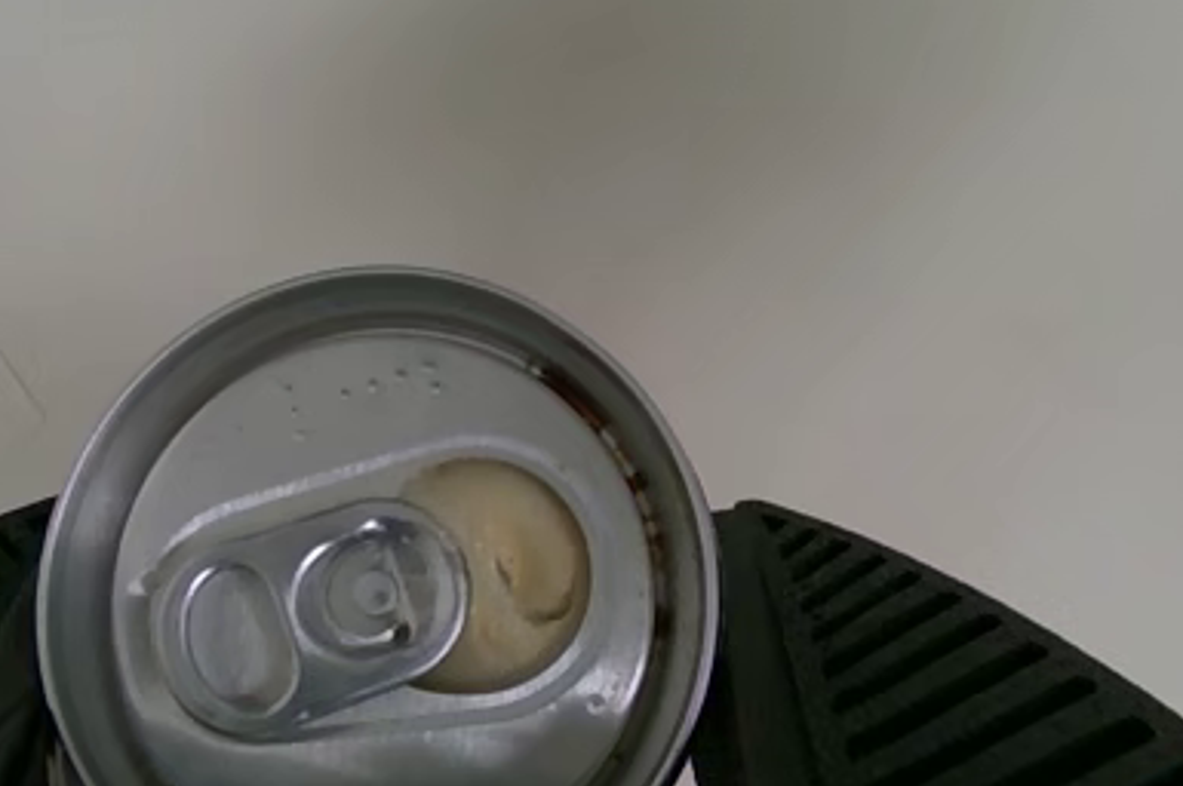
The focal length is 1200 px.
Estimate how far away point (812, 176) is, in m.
0.274
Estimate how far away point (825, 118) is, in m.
0.278
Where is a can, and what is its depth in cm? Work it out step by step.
Pixel: (382, 572)
Endpoints: (58, 502), (697, 714)
Size in pixels = sqrt((697 - 58)**2 + (714 - 502)**2) = 673 px
True size ~ 5.8 cm
Depth = focal length * true size / size in pixels = 1200 * 5.8 / 673 = 10.3 cm
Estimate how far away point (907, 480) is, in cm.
25.7
